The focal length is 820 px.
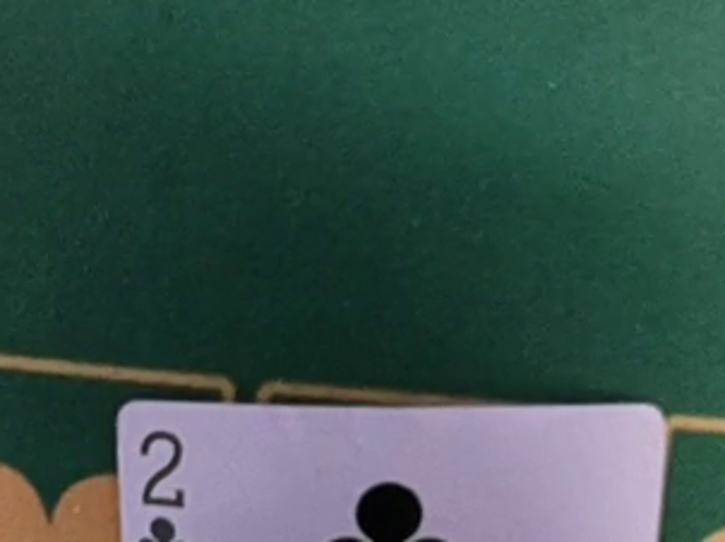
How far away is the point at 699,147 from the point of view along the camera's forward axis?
0.087m

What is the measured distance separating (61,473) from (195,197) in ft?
0.114

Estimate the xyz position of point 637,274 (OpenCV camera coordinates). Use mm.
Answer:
(30, 0, 87)

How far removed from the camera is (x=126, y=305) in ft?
0.286

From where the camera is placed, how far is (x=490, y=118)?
3.42 inches

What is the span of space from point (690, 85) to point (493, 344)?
0.037 metres

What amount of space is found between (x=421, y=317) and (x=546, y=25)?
3.5 centimetres

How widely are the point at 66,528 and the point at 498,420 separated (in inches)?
2.00

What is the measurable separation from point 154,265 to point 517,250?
39 millimetres

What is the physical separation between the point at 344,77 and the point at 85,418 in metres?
0.047

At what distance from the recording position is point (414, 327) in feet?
0.285

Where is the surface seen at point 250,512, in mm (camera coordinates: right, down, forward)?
(-12, 26, 86)

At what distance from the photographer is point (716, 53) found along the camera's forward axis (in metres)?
0.087

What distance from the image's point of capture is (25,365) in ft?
0.286

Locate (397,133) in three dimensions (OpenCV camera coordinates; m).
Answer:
(0.004, -0.015, 0.087)

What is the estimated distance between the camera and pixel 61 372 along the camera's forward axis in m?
0.087

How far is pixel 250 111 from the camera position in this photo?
0.286ft

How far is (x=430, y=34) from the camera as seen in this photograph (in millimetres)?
87
